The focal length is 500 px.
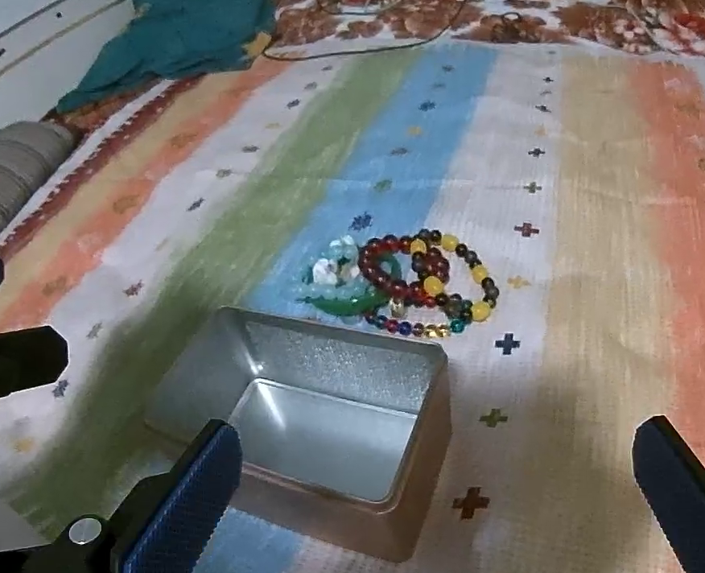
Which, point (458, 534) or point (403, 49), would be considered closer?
point (458, 534)

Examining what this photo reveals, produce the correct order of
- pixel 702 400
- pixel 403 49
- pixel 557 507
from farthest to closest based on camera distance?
pixel 403 49
pixel 702 400
pixel 557 507

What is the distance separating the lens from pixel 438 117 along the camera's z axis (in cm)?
54.9

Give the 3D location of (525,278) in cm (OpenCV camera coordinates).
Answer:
(12.5, -0.6, 34.5)

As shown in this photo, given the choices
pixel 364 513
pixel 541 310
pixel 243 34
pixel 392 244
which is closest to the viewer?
pixel 364 513

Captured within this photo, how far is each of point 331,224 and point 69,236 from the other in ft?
1.129

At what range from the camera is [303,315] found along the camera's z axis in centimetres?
37.0

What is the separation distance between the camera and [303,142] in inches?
22.20

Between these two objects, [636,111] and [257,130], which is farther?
[257,130]

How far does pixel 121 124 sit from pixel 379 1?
0.568 meters

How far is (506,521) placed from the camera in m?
0.220

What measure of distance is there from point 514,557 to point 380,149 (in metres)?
0.425

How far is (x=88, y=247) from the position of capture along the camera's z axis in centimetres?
50.3

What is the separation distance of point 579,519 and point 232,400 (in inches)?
8.56

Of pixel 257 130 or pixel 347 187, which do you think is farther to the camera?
pixel 257 130

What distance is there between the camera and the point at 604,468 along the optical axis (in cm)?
22.9

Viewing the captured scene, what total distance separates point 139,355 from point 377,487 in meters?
0.215

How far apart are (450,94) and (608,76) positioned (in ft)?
0.755

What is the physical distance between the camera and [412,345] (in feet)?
0.807

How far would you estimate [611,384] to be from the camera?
0.267 meters

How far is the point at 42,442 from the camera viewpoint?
314 millimetres

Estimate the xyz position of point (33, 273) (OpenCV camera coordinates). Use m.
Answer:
(-0.380, -0.016, 0.495)

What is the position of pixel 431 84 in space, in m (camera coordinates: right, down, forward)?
(0.098, -0.270, 0.619)
